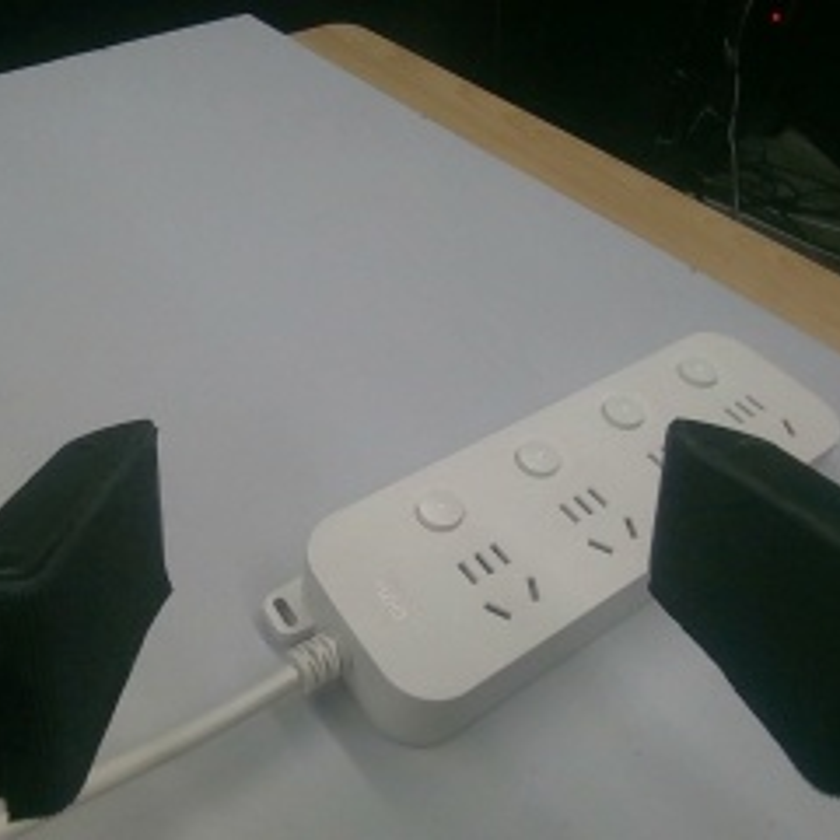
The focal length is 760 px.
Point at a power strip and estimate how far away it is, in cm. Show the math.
Location: (474, 568)
Endpoints: (493, 435), (617, 618)
Span in the image = √((617 − 493)² + (618 − 435)²) = 221 px
Actual span ≈ 7.0 cm
Distance from the camera = focal length × actual span ÷ span in the image = 760 × 7.0 ÷ 221 = 24.1 cm
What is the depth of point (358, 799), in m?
0.211
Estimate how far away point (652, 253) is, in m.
0.400
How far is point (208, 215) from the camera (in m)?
0.402
